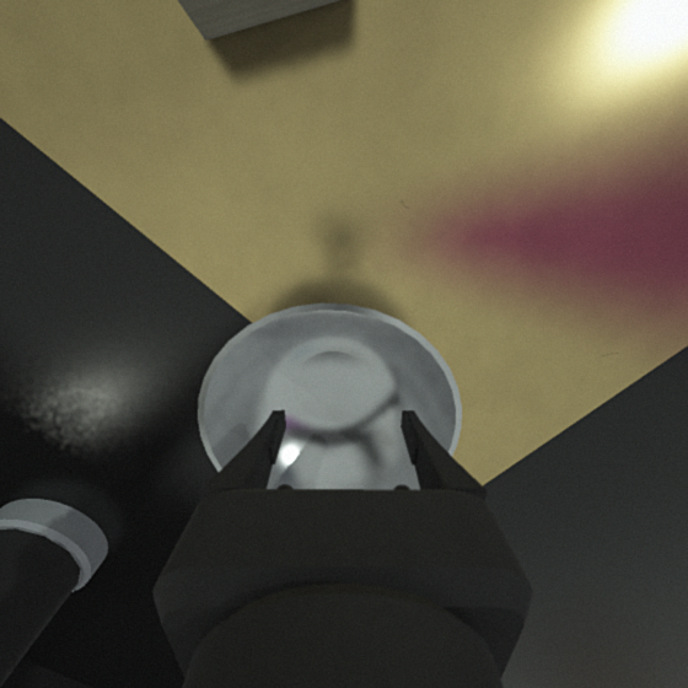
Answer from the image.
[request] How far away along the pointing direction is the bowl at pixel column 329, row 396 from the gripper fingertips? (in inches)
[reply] about 1.5 inches
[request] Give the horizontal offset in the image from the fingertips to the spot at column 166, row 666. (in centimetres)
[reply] left 19.8 centimetres
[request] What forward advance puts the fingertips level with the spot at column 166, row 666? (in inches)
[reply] about 1.4 inches
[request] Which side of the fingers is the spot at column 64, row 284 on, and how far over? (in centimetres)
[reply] left 16.3 centimetres
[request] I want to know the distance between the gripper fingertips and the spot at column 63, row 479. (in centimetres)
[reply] about 23.6 centimetres
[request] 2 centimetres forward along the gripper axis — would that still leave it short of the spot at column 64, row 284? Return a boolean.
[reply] true
